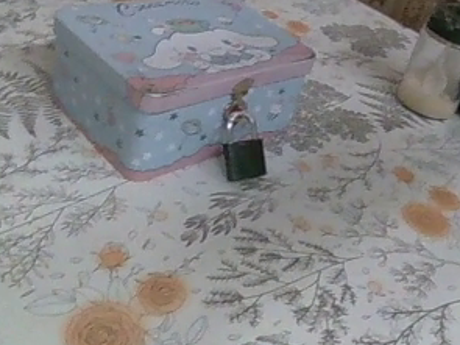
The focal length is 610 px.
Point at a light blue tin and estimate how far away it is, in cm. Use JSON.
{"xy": [183, 78], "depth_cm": 41.5}
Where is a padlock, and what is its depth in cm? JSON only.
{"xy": [244, 149], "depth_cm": 45.2}
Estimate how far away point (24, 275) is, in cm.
33.5
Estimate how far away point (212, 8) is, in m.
0.53
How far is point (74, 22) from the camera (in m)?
0.44
